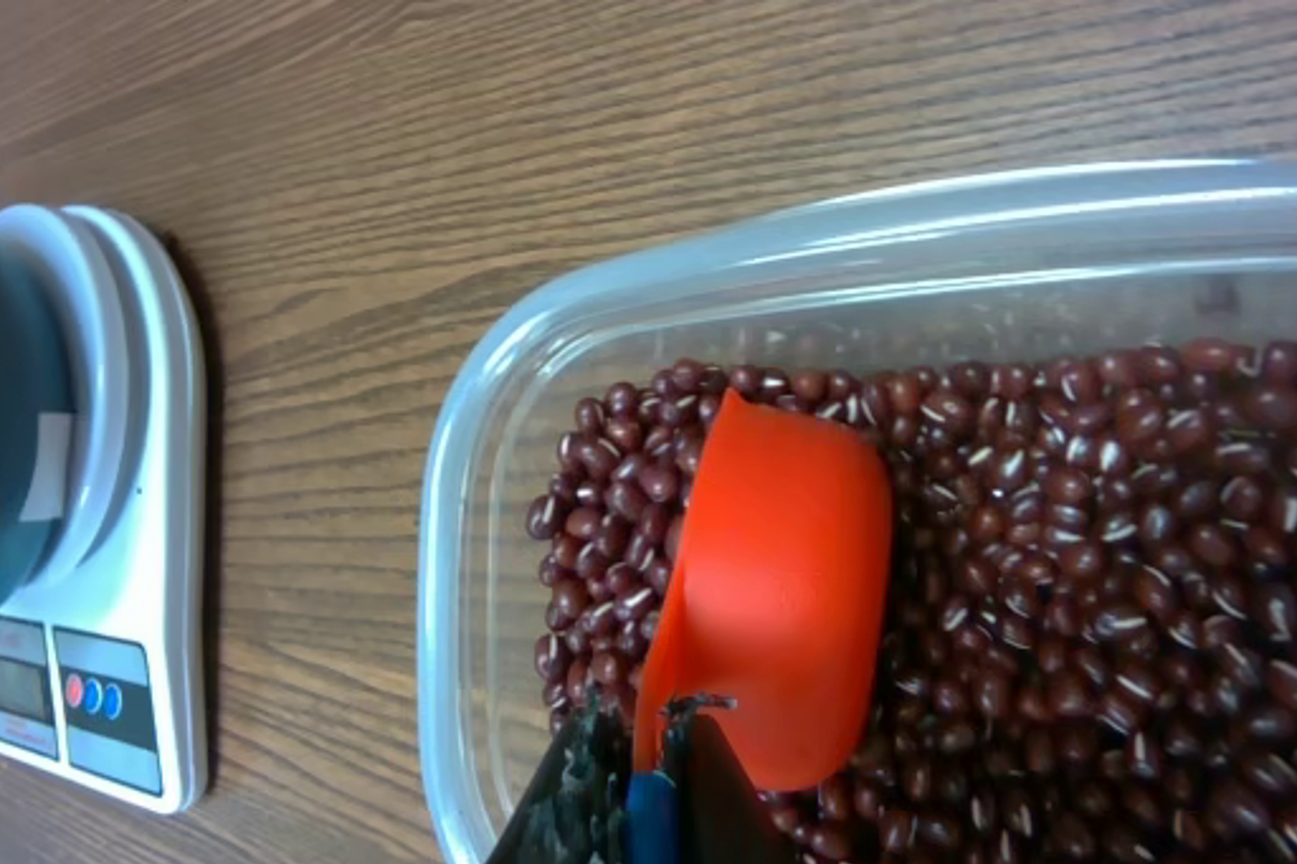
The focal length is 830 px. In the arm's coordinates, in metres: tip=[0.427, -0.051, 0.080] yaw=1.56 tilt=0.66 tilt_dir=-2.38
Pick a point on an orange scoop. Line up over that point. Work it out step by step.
Orange scoop: pixel (771, 606)
Going straight down, the gripper lands at: (743, 707)
Offset right in the picture ~ 0.005 m
Offset up in the picture ~ 0.014 m
Picture right, in the arm's axes = (cos(yaw), sin(yaw)) = (cos(1.56), sin(1.56)) = (0.011, 1.000)
Picture up, in the arm's axes = (-sin(yaw), cos(yaw)) = (-1.000, 0.011)
Move = offset right * picture right + offset up * picture up = 0.005 * (0.011, 1.000) + 0.014 * (-1.000, 0.011) = (-0.014, 0.005) m
Target = tip + move = (0.427, -0.051) + (-0.014, 0.005) = (0.413, -0.046) m
Distance to move = sqrt((-0.014)**2 + 0.005**2) = 0.015 m
Lined up already (within 0.02 m)? 0.015 < 0.02, so yes
